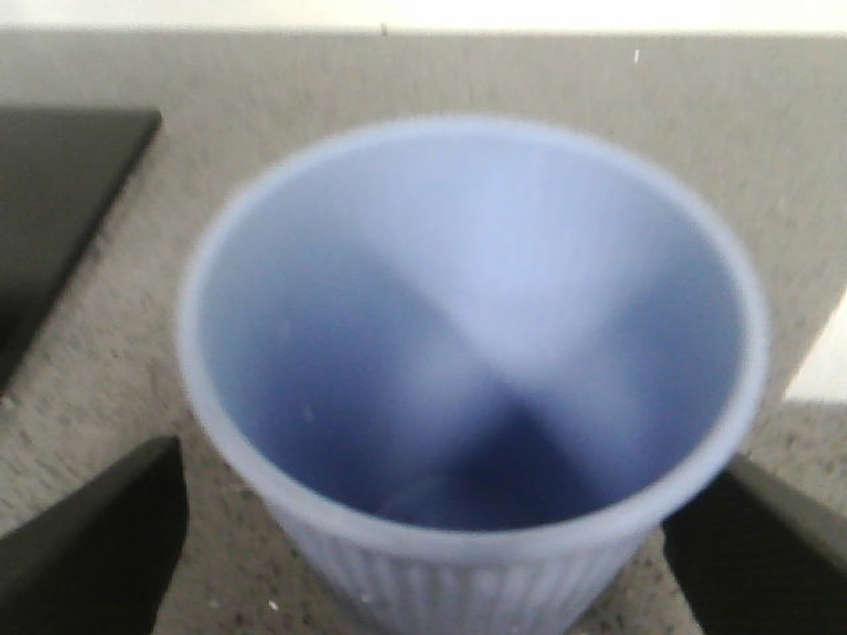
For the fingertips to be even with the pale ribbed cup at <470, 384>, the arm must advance 4.1cm.
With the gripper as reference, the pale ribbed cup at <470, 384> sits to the right.
